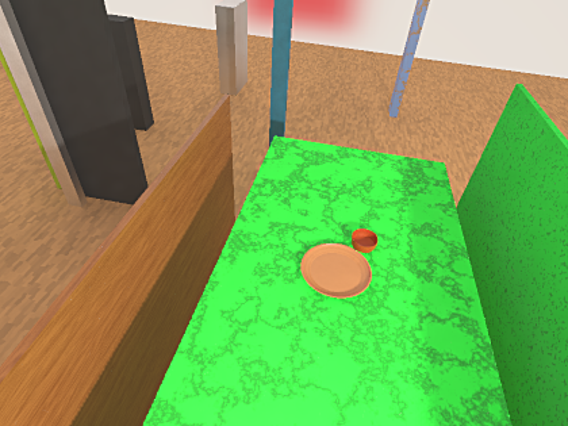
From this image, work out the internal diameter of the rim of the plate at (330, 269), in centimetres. 18.4 centimeters
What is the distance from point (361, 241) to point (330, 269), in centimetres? 15.5 centimeters
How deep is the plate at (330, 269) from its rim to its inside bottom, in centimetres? 1.2 centimeters
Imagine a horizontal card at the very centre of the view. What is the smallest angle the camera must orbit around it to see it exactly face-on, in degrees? 49°
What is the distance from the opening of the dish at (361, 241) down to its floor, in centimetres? 2.6 centimeters
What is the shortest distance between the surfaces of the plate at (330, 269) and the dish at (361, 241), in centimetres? 1.2 centimeters
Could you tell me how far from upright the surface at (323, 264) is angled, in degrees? 90°
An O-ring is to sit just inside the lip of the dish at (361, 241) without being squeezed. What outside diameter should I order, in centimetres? 7.4 centimeters
